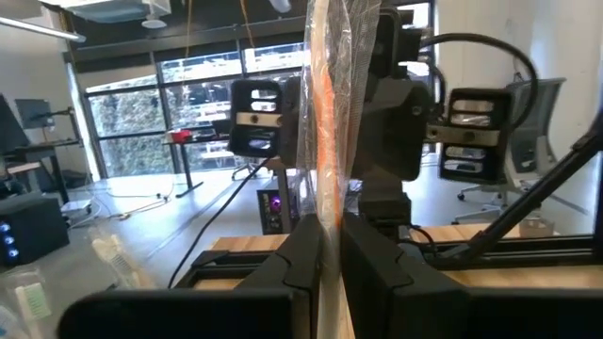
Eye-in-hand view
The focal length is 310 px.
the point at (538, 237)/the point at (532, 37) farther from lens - the point at (532, 37)
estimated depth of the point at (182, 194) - 4.3m
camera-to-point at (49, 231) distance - 2.9m
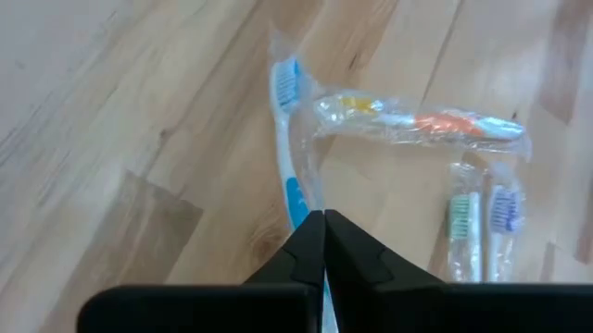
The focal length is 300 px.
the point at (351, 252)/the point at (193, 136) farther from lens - the point at (193, 136)
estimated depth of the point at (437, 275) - 0.2m
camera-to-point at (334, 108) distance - 0.2m
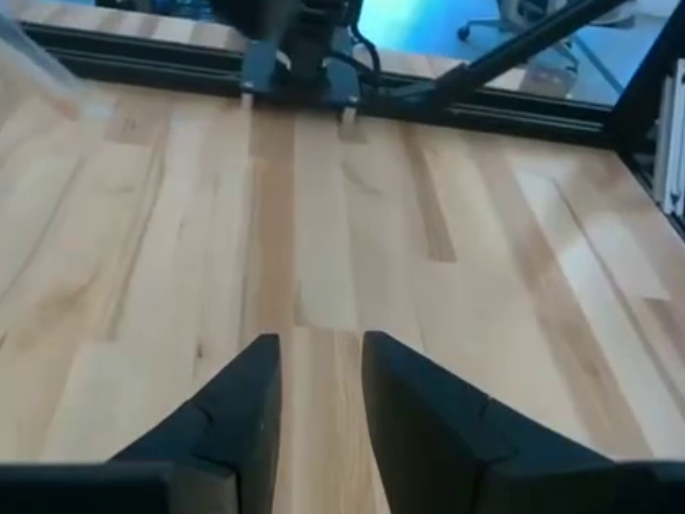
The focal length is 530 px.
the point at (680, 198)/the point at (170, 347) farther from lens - the point at (680, 198)
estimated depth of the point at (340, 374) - 0.3m
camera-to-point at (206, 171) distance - 0.4m
